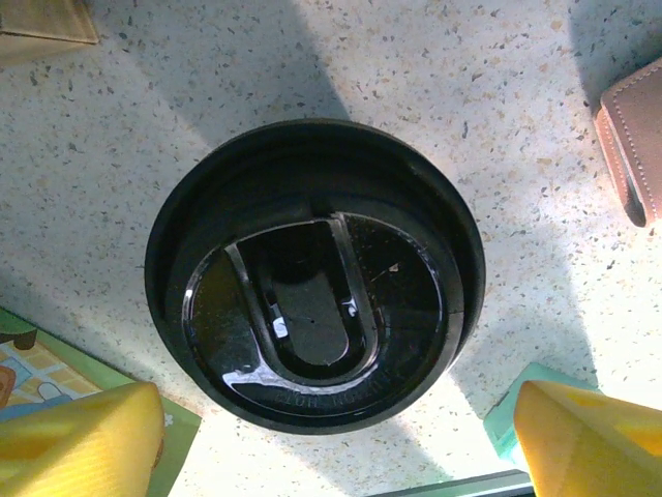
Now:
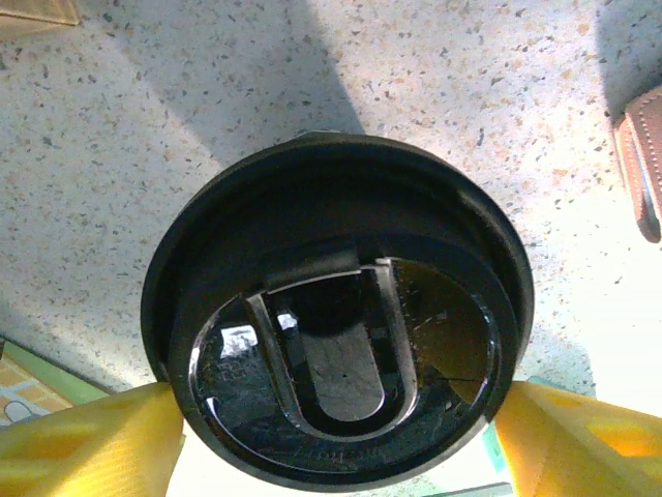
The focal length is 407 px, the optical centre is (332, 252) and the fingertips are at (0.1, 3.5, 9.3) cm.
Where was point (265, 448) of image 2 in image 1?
[250, 391]
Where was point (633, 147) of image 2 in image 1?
[611, 134]
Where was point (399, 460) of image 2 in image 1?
[368, 405]
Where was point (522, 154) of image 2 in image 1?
[506, 145]
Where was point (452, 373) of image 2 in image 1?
[408, 322]
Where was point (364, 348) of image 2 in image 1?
[327, 295]
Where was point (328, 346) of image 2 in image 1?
[297, 293]
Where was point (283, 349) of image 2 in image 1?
[258, 297]
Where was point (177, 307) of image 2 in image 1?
[173, 263]
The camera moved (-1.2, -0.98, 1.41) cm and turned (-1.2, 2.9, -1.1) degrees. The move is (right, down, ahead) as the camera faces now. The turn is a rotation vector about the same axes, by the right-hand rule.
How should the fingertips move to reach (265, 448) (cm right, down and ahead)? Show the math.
In image 1: (250, 391)
Lens distortion: small
Without the rotation = (250, 391) rotated by (1.2, -2.9, 1.1) degrees = (226, 381)
Shift in y = 381 − 448 = -67 px
Pixels from centre = 381 − 252 = 129 px
Depth = (focal length × move down − pixels from centre × move ahead) / shift = (407 × (-0.98) − 129 × 1.41) / (-67) = (-398.86 − 181.89) / (-67) = -580.75 / (-67) = 8.7 cm
Right of the camera = (x − centre x) × depth / focal length = (265 − 332) × 8.7 / 407 = -1.4 cm
Down from the camera = (y − centre y) × depth / focal length = (448 − 252) × 8.7 / 407 = 4.2 cm
Offset = (right, down, depth) − fingertips = (-1.4, 4.2, 8.7) − (0.1, 3.5, 9.3) = (-1.5, 0.7, -0.6) cm
Is that point where the fingertips would close? yes
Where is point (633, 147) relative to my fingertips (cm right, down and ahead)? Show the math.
In image 1: (611, 134)
Lens distortion: small
Without the rotation = (611, 134) rotated by (1.2, -2.9, 1.1) degrees = (585, 134)
Shift in x = 585 − 633 = -48 px
Pixels from centre = 585 − 332 = 253 px
Depth = (focal length × move right − pixels from centre × move ahead) / shift = (407 × (-1.2) − 253 × 1.41) / (-48) = (-488.4 − 356.73) / (-48) = -845.13 / (-48) = 17.6 cm
Right of the camera ≈ 13.2 cm
Down from the camera ≈ -4.6 cm
Offset = (right, down, depth) − fingertips = (13.2, -4.6, 17.6) − (0.1, 3.5, 9.3) = (13.1, -8.1, 8.3) cm
Is that point where the fingertips would close? no
